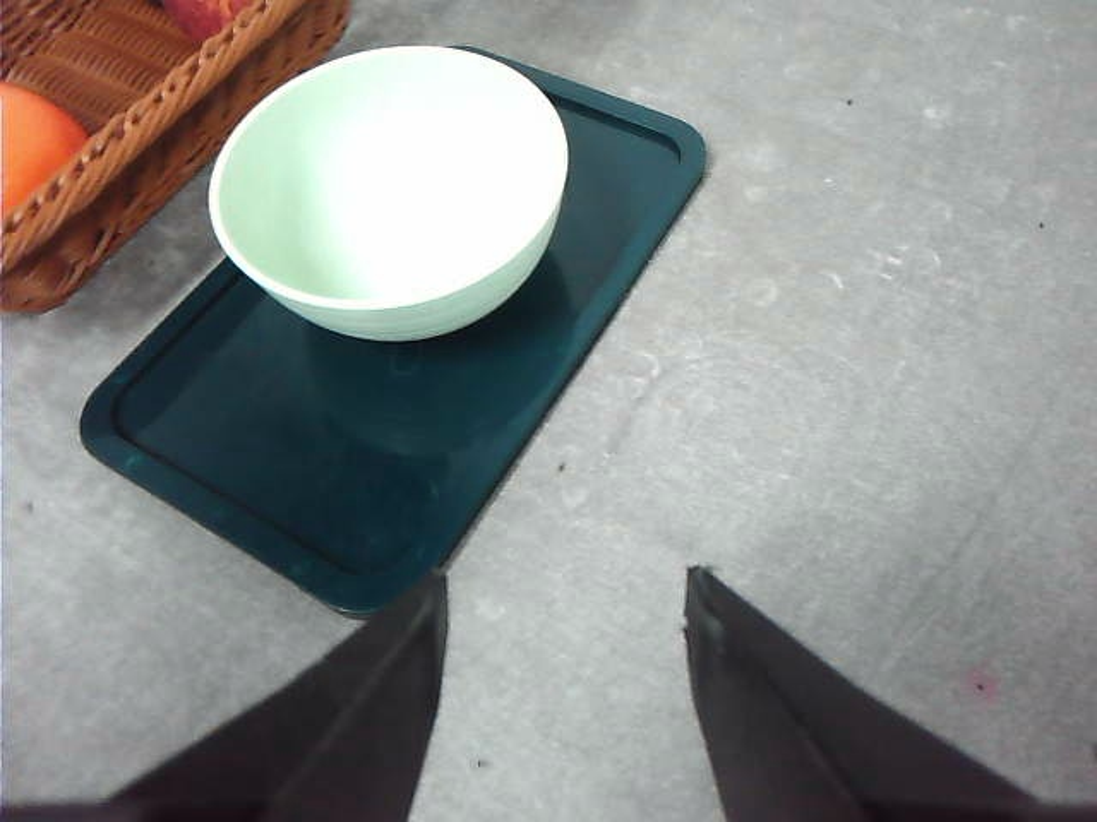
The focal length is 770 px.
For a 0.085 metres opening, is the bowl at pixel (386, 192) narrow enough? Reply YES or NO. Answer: NO.
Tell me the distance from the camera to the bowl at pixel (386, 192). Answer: About 0.341 metres.
